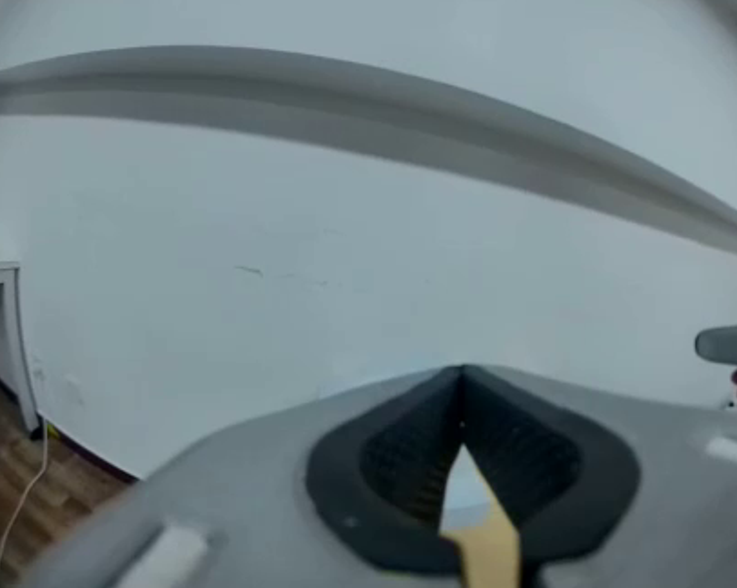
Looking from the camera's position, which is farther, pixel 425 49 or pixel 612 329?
pixel 612 329

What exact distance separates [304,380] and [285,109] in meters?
0.694

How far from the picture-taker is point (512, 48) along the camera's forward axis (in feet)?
1.321

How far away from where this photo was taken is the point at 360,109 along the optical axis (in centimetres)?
60.2

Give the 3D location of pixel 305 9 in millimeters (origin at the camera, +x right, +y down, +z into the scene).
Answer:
(-186, -594, 419)

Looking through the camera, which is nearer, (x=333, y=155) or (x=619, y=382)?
(x=333, y=155)

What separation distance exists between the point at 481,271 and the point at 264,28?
2.572ft

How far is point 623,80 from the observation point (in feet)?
1.257

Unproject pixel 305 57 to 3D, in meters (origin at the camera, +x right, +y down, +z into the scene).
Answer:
(-0.163, -0.474, 0.453)

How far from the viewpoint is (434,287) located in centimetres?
68.6

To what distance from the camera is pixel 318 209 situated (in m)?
0.661

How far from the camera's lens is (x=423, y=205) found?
64.5 centimetres

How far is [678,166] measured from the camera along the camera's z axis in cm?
41.8

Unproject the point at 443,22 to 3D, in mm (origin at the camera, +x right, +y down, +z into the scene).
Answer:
(127, -589, 404)

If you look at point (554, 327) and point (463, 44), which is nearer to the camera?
point (463, 44)

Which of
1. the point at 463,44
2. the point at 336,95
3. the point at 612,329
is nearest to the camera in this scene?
the point at 463,44

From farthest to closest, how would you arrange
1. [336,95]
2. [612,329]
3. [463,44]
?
[612,329] > [336,95] > [463,44]

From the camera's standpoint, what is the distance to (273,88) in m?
0.601

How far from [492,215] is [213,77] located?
0.863 m

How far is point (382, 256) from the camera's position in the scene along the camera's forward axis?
67.6 centimetres

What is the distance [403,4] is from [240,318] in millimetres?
851

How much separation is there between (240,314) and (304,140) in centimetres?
46.5

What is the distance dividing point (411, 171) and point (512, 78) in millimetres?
331
